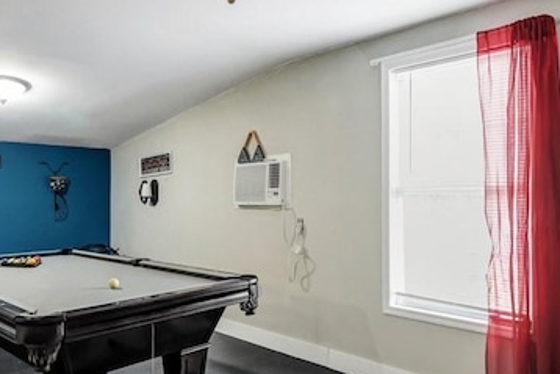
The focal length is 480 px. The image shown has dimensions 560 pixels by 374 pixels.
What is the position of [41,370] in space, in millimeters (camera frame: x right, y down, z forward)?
(-1024, 786, 2009)

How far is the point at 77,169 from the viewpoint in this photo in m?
5.97

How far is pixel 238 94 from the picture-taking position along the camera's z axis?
455 centimetres

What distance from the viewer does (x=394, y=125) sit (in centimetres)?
345

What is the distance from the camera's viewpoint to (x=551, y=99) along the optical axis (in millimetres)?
2630

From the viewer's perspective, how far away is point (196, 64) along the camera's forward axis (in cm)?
383

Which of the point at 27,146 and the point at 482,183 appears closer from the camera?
the point at 482,183

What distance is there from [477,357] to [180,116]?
12.0 ft

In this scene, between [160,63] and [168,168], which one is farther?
[168,168]

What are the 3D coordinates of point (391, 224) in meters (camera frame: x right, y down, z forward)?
(0.79, 0.27, 3.41)

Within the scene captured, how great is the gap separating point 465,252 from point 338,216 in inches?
37.9

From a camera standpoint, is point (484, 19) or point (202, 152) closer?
point (484, 19)

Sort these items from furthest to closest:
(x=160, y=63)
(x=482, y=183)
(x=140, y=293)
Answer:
1. (x=160, y=63)
2. (x=482, y=183)
3. (x=140, y=293)

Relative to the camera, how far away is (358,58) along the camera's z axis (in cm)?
363

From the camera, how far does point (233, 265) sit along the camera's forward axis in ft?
15.0

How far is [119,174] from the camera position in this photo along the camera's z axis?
611 cm

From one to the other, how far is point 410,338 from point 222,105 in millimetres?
2735

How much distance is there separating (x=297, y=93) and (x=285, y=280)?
5.23 feet

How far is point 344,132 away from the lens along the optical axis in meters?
3.70

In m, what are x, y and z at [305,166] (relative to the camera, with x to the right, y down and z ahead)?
(0.21, -0.16, 3.97)

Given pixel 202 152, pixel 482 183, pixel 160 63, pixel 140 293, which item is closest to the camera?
pixel 140 293

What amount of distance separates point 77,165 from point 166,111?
5.73ft

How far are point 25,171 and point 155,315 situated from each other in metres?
4.04
